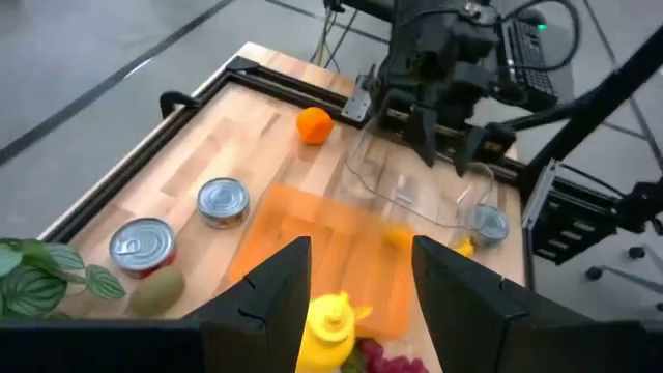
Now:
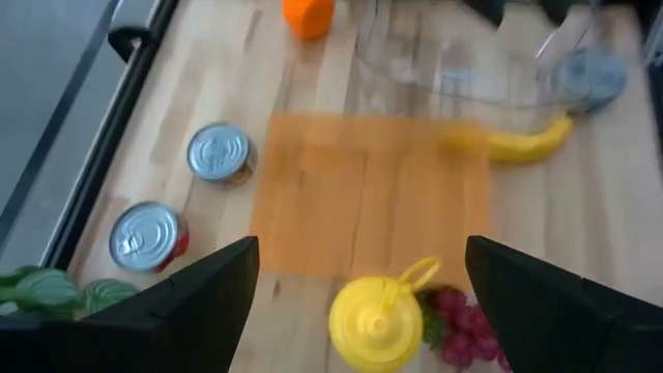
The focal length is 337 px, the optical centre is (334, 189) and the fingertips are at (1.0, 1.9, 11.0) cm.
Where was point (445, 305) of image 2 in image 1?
[368, 350]
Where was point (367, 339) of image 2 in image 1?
[324, 323]
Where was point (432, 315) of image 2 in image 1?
[358, 356]
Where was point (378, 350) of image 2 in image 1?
[329, 332]
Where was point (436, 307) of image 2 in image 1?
[361, 351]
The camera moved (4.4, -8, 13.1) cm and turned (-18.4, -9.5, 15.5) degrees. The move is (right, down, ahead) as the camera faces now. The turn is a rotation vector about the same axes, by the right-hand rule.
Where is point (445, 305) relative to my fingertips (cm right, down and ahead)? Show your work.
In image 1: (368, 350)
Lens distortion: small
Without the rotation = (368, 350) rotated by (18.4, 9.5, -15.5) degrees = (446, 215)
Shift in y = 215 - 305 = -90 px
Pixels from centre = 215 - 189 = 26 px
Depth = (focal length * move down - pixels from centre * move ahead) / shift = (337 * (-8) - 26 * 13.1) / (-90) = (-2696 - 340.6) / (-90) = -3036.6 / (-90) = 33.7 cm
Right of the camera: about 11.3 cm
Down from the camera: about 11.7 cm
From the fingertips = (right, down, depth) - fingertips = (11.3, 11.7, 33.7) - (1.0, 1.9, 11.0) = (10.3, 9.8, 22.7) cm
Would closing now pinch that exact spot? no
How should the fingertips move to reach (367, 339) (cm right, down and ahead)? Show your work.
In image 1: (324, 323)
Lens distortion: small
Without the rotation = (324, 323) rotated by (18.4, 9.5, -15.5) degrees = (399, 201)
Shift in y = 201 - 339 = -138 px
Pixels from centre = 201 - 189 = 12 px
Depth = (focal length * move down - pixels from centre * move ahead) / shift = (337 * (-8) - 12 * 13.1) / (-138) = (-2696 - 157.2) / (-138) = -2853.2 / (-138) = 20.7 cm
Right of the camera = (x - centre x) * depth / focal length = (367 - 334) * 20.7 / 337 = 2.0 cm
Down from the camera = (y - centre y) * depth / focal length = (339 - 189) * 20.7 / 337 = 9.2 cm
From the fingertips = (right, down, depth) - fingertips = (2.0, 9.2, 20.7) - (1.0, 1.9, 11.0) = (1.0, 7.3, 9.7) cm
Would closing now pinch that exact spot? no
